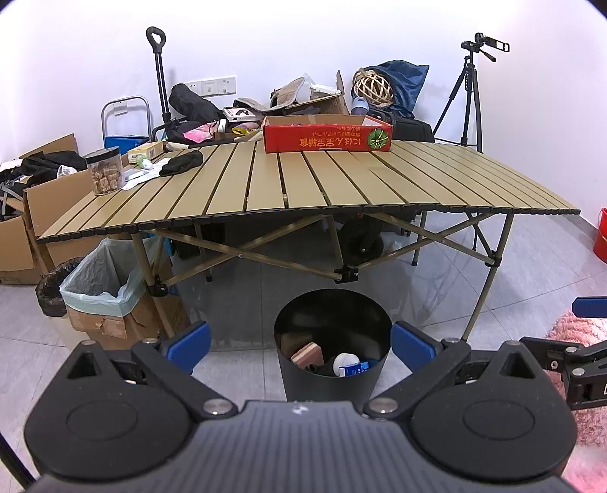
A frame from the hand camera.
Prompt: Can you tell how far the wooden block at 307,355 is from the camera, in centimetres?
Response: 62.3 cm or so.

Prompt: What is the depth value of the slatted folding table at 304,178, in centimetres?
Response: It's 50.1 cm away.

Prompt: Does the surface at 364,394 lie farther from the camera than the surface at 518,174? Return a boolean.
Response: False

